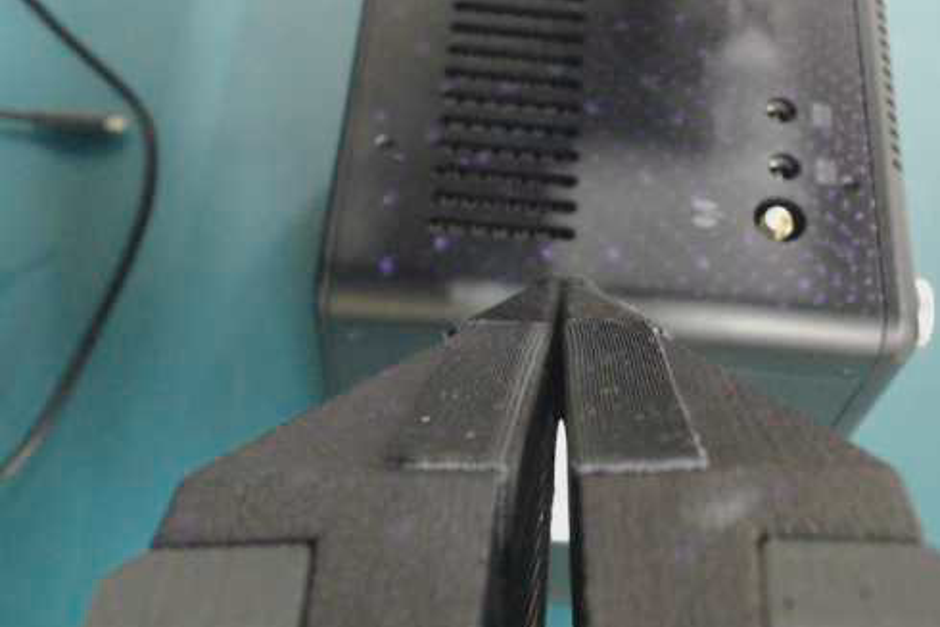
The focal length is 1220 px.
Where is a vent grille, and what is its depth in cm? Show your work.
Pixel: (513, 71)
Opposite edges: (451, 20), (583, 29)
Size in the image = √((583 − 451)² + (29 − 20)²) = 132 px
True size ≈ 2.8 cm
Distance from the camera = focal length × true size ÷ size in the image = 1220 × 2.8 ÷ 132 = 25.9 cm
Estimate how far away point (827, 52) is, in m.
0.269
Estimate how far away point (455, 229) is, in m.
0.237
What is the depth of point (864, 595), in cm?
7.7
